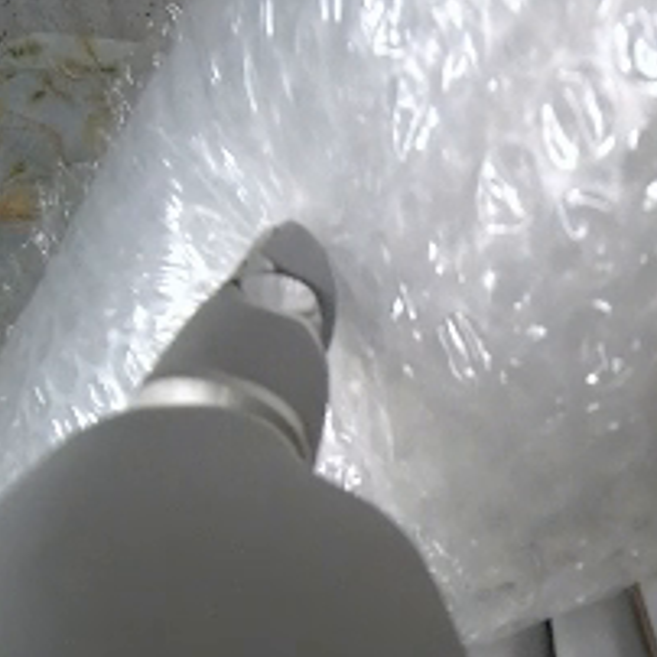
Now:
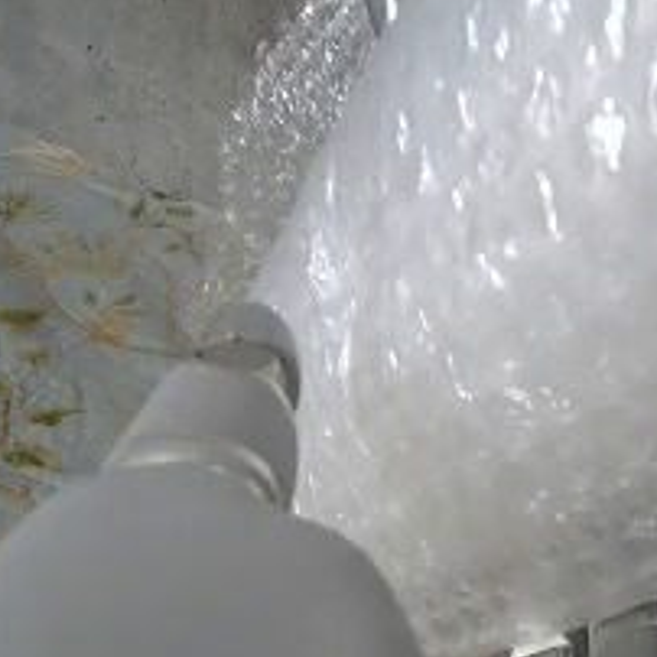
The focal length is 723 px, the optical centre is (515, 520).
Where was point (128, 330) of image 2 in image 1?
[35, 199]
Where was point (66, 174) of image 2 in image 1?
out of view
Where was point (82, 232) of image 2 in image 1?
out of view
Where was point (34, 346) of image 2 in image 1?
out of view
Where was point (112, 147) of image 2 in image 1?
out of view
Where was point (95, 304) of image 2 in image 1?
out of view
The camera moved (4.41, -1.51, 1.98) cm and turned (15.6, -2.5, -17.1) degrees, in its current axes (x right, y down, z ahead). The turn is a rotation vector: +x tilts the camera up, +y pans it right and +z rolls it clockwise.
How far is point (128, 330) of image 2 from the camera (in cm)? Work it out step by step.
In image 1: (35, 199)
Lens distortion: small, but non-square pixels can throw off triangulation
Depth ≈ 66.3 cm
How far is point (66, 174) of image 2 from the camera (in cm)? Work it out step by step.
In image 1: out of view, so can't triangulate
Depth ≈ 80.2 cm
